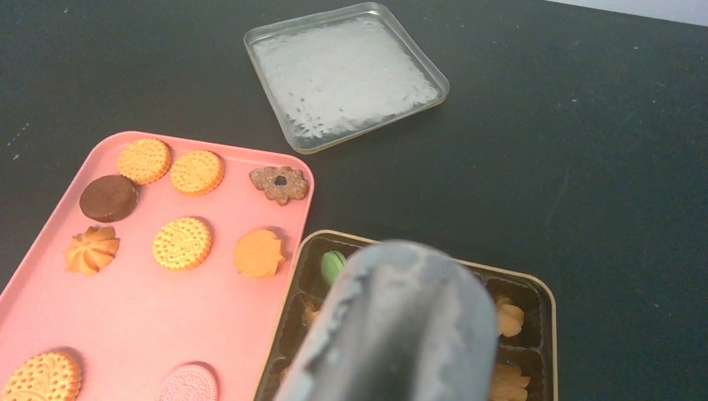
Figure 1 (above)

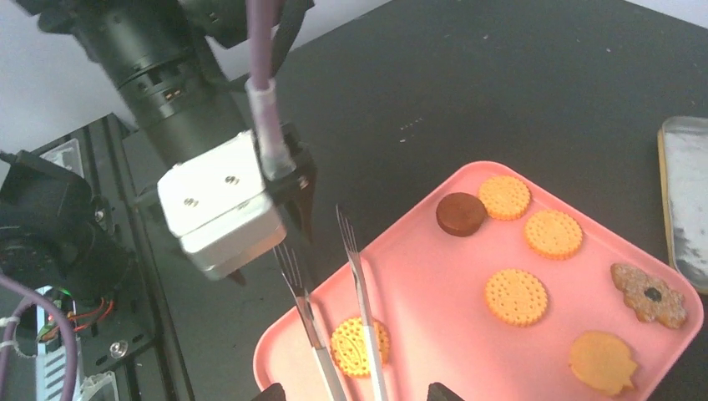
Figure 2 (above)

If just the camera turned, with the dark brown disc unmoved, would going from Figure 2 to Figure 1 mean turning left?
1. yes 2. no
2
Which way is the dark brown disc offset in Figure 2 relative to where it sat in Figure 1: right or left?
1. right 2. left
1
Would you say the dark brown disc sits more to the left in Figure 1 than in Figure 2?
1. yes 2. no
1
